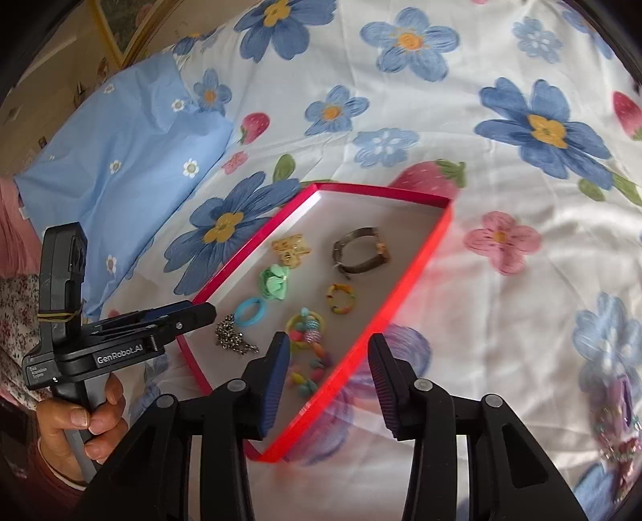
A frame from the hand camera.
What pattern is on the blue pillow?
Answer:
Small white daisies
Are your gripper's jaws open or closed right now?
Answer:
My gripper is open, with a wide gap between the two jaws.
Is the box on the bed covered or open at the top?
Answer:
The box is open at the top, with its contents showing.
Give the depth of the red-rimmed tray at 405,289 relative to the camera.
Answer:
~7.4 in.
